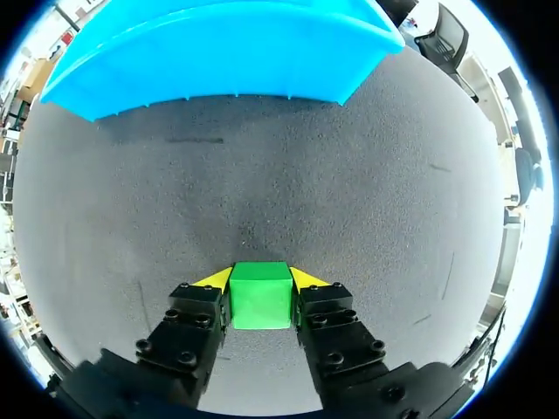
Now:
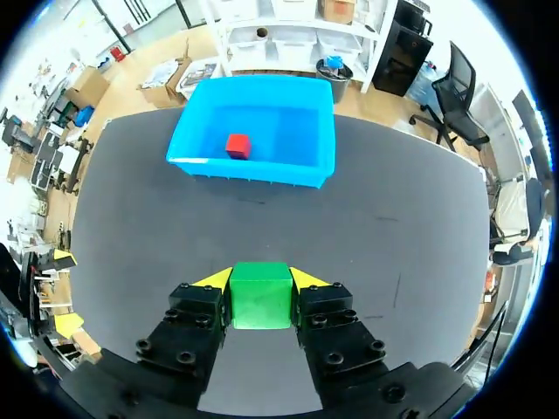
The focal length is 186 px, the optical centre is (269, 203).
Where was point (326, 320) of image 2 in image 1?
on the gripper
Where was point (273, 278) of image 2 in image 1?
moved
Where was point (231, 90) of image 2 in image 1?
out of view
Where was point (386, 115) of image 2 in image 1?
hidden
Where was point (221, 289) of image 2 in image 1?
on the gripper
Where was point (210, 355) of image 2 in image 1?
on the gripper
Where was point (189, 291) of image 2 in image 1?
on the gripper
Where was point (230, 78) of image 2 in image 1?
out of view
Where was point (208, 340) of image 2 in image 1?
on the gripper
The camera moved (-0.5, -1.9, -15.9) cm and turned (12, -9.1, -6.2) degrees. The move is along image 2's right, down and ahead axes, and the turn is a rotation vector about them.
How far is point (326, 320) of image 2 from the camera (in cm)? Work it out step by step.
Same point in image 1: it moves with the camera, so can't triangulate
Estimated depth ≈ 6.4 cm
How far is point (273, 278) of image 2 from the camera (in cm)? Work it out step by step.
Same point in image 1: it moved, so can't triangulate
Estimated depth ≈ 9.5 cm
